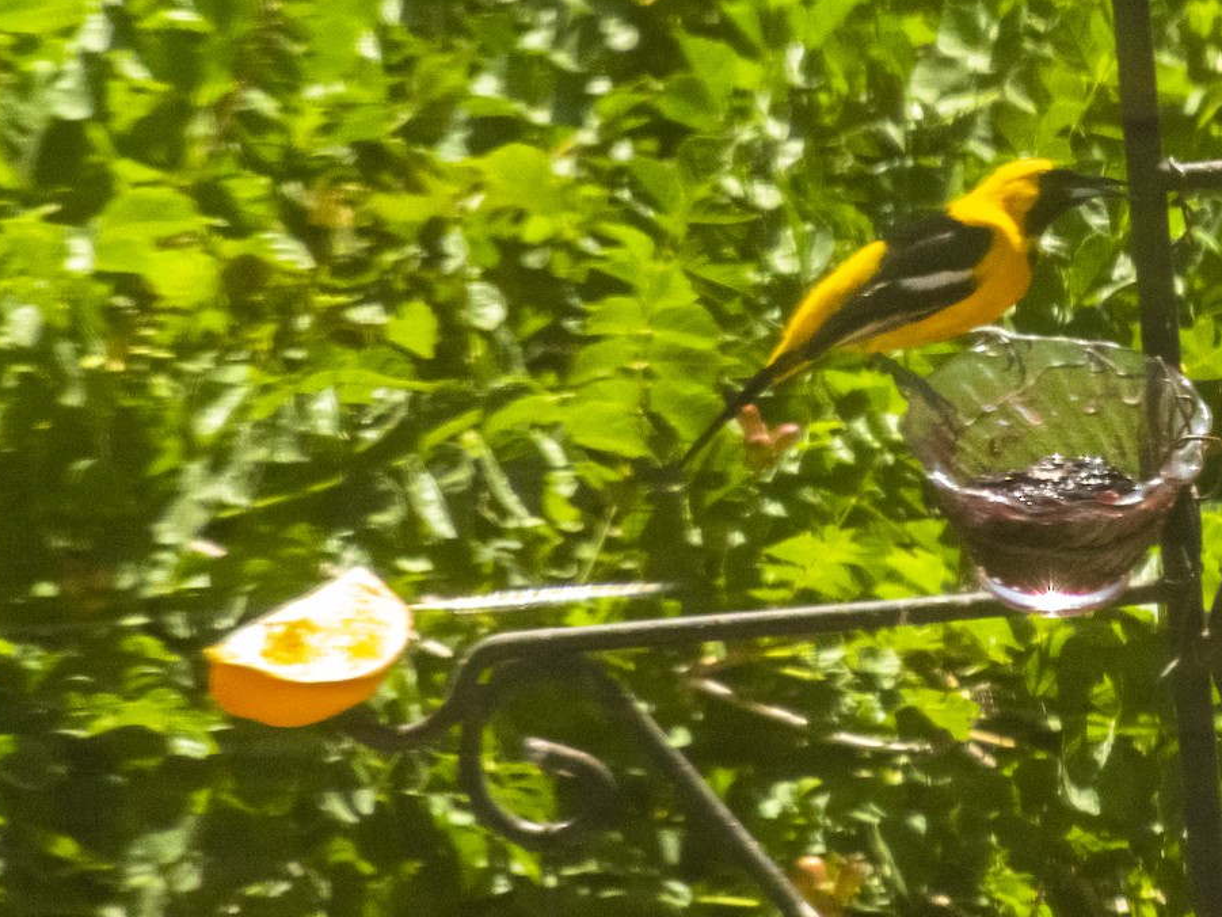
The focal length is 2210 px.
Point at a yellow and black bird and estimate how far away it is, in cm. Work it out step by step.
Pixel: (927, 277)
Edges: (680, 461), (1108, 179)
Size in the image = √((1108 - 680)² + (461 - 179)²) = 513 px
Physical size ≈ 20.0 cm
Distance = focal length × physical size / size in the image = 2210 × 20.0 / 513 = 86.2 cm
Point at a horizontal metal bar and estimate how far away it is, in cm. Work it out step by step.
Pixel: (685, 632)
Edges: (347, 718), (1154, 581)
Size in the image = √((1154 - 347)² + (718 - 581)²) = 819 px
Physical size ≈ 27.1 cm
Distance = focal length × physical size / size in the image = 2210 × 27.1 / 819 = 73.1 cm
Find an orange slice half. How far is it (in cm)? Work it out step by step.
Pixel: (311, 653)
Edges: (213, 699), (407, 608)
Size in the image = √((407 - 213)² + (699 - 608)²) = 214 px
Physical size ≈ 7.2 cm
Distance = focal length × physical size / size in the image = 2210 × 7.2 / 214 = 74.4 cm
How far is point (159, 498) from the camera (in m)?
0.938
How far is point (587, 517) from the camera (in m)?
1.045
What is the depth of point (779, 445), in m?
1.027
